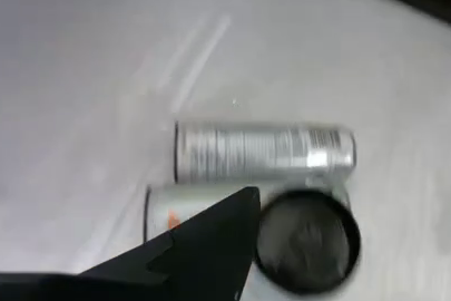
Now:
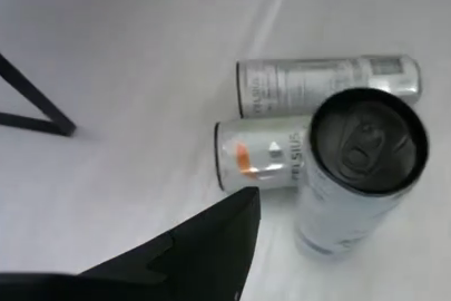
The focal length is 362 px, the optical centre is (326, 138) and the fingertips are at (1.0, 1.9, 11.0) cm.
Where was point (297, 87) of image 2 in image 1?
[237, 155]
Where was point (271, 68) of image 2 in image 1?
[211, 133]
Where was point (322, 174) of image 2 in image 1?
[260, 274]
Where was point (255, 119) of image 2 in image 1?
[191, 186]
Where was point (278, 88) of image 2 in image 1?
[218, 155]
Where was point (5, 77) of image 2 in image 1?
out of view
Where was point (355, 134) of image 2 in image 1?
[294, 232]
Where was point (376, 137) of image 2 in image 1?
[314, 239]
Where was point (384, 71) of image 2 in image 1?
[323, 143]
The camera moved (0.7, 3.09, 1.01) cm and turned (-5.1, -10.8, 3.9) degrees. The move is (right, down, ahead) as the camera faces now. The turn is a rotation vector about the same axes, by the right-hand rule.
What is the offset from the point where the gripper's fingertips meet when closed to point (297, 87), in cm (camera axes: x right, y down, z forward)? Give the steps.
Match in image 1: (237, 155)
Lens distortion: small
Corrected for the turn = (237, 155) rotated by (5.1, 10.8, -3.9) degrees = (307, 126)
Disparity in y = 126 - 87 = 39 px
Pixels from centre = 126 - 138 = -12 px
Depth = (focal length * move down - pixels from centre * move ahead) / disparity = (362 * 3.09 - (-12) * 1.01) / 39 = (1118.58 - (-12.12)) / 39 = 1130.7 / 39 = 29.0 cm
Right of the camera = (x - centre x) * depth / focal length = (297 - 326) * 29.0 / 362 = -2.3 cm
Down from the camera = (y - centre y) * depth / focal length = (87 - 138) * 29.0 / 362 = -4.1 cm
Offset = (right, down, depth) - fingertips = (-2.3, -4.1, 29.0) - (1.0, 1.9, 11.0) = (-3.3, -6.0, 18.0) cm
Between the fingers? no
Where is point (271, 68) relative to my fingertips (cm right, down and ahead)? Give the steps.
Match in image 1: (211, 133)
Lens distortion: small
Corrected for the turn = (211, 133) rotated by (5.1, 10.8, -3.9) degrees = (281, 107)
Disparity in y = 107 - 68 = 39 px
Pixels from centre = 107 - 138 = -31 px
Depth = (focal length * move down - pixels from centre * move ahead) / disparity = (362 * 3.09 - (-31) * 1.01) / 39 = (1118.58 - (-31.31)) / 39 = 1149.89 / 39 = 29.5 cm
Right of the camera = (x - centre x) * depth / focal length = (271 - 326) * 29.5 / 362 = -4.5 cm
Down from the camera = (y - centre y) * depth / focal length = (68 - 138) * 29.5 / 362 = -5.7 cm
Offset = (right, down, depth) - fingertips = (-4.5, -5.7, 29.5) - (1.0, 1.9, 11.0) = (-5.5, -7.6, 18.5) cm
Between the fingers? no
